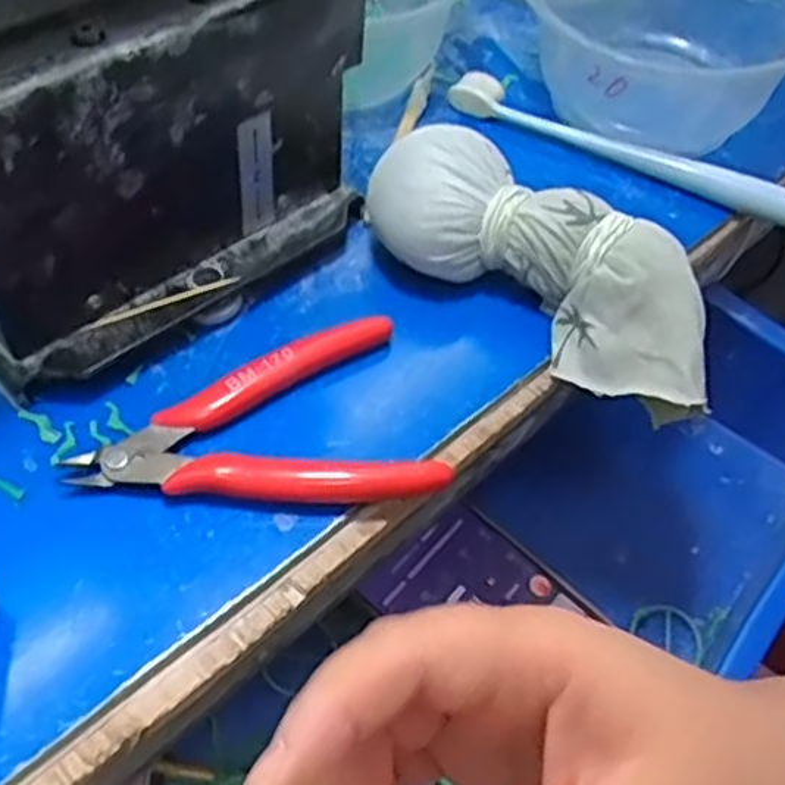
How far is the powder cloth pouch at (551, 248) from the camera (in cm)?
33.3
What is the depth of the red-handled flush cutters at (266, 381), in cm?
30.2
